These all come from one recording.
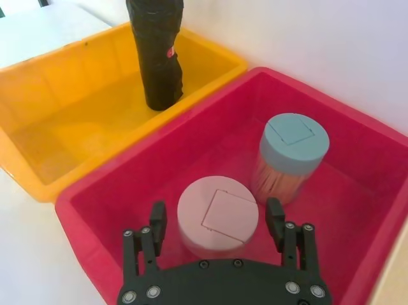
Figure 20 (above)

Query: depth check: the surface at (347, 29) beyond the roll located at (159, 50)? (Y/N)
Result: N.
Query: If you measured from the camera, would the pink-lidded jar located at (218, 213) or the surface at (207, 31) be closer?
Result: The pink-lidded jar located at (218, 213).
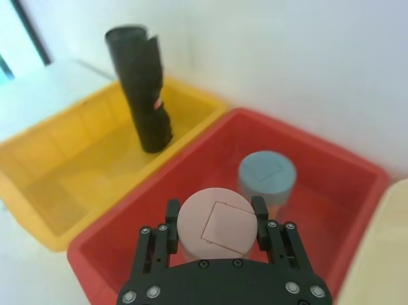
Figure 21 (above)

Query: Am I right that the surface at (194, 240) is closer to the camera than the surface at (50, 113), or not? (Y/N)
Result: Y.
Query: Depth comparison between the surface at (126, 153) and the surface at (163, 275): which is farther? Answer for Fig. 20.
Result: The surface at (126, 153).
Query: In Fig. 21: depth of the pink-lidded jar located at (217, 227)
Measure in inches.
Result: 6in.
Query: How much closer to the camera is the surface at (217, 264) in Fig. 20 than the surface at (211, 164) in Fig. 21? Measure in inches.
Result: 8in.
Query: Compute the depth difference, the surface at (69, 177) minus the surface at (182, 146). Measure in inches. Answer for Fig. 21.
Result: 3in.
